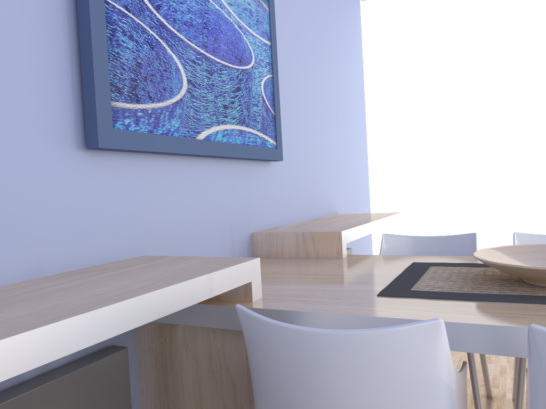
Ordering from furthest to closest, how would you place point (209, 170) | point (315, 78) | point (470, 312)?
point (315, 78) > point (209, 170) > point (470, 312)

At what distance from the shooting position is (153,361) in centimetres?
156

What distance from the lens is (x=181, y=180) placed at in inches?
72.3

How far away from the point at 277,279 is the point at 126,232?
549mm

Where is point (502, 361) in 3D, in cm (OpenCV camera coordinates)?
(129, 89, 267)

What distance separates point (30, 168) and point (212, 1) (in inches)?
43.0

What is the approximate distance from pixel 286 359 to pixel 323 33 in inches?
112

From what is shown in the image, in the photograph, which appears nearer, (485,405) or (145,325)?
(145,325)

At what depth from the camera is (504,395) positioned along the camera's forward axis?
2253 mm

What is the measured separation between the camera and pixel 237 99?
2.10 metres

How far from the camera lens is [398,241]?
7.78 feet

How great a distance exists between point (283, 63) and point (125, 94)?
1418mm

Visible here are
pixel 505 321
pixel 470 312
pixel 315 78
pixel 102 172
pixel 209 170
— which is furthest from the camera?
pixel 315 78

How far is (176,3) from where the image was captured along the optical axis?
5.71 ft

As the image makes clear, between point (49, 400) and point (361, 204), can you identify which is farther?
point (361, 204)

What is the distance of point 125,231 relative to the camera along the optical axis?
156 cm

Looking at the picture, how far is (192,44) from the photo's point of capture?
5.97 ft

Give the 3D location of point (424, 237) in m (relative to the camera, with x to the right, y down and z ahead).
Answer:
(0.75, 0.17, 2.35)

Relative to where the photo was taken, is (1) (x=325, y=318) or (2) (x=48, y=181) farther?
(2) (x=48, y=181)

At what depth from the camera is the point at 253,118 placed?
7.31ft

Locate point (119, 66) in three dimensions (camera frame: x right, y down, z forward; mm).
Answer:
(-479, -429, 1473)

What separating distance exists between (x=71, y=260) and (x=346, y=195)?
257cm

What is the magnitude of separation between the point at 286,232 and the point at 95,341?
56.2 inches
